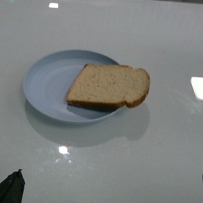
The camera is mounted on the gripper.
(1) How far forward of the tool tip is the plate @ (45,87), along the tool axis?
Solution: About 31.9 centimeters.
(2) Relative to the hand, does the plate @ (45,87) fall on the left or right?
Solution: Left.
